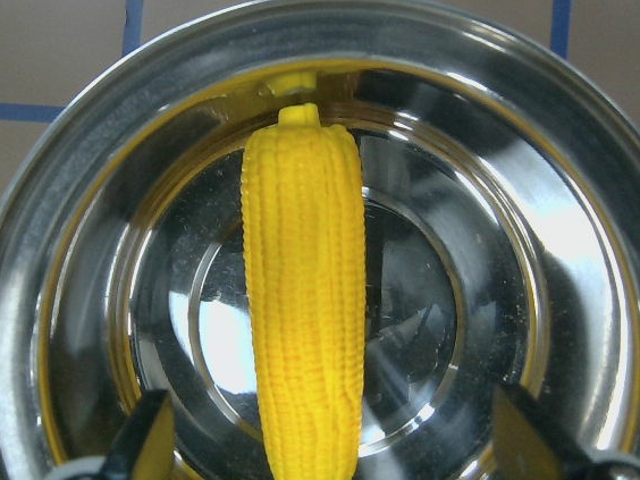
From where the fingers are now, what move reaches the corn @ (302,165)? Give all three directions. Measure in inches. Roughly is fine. Left: 0 inches, then up: 3 inches, then forward: 2 inches.
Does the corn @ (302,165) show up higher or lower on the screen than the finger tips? Higher.
